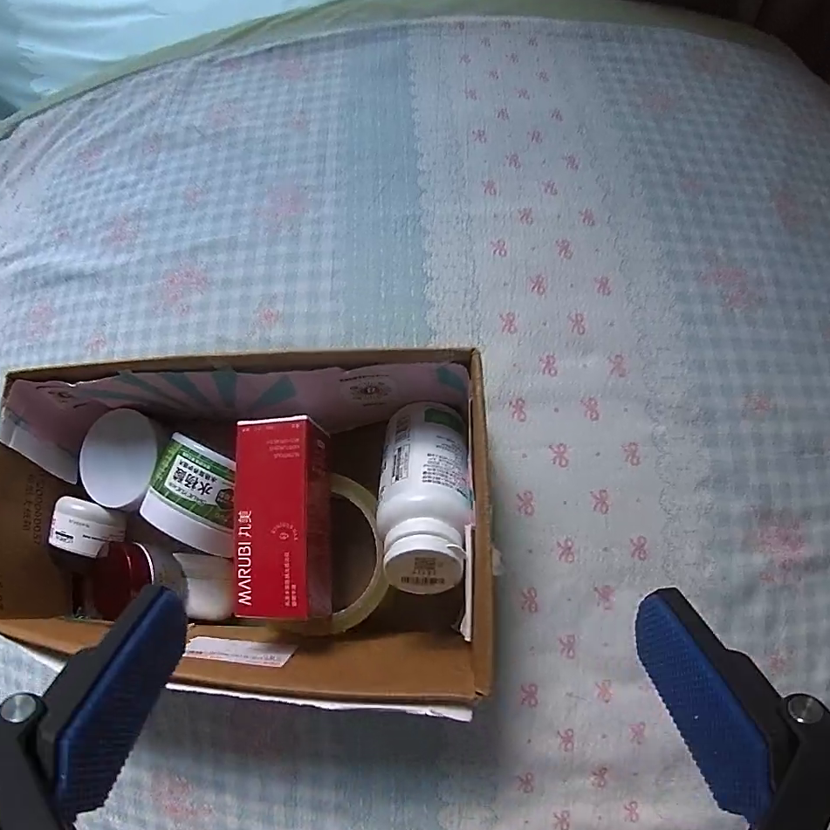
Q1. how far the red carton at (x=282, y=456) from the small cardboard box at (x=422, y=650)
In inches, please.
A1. 5 inches

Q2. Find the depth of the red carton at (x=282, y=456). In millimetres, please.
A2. 271 millimetres

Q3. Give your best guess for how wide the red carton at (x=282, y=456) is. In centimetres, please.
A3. 5 centimetres

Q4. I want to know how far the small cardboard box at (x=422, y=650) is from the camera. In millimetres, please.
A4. 275 millimetres

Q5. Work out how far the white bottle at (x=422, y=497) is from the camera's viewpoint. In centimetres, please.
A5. 26 centimetres

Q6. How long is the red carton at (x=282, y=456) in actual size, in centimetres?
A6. 10 centimetres

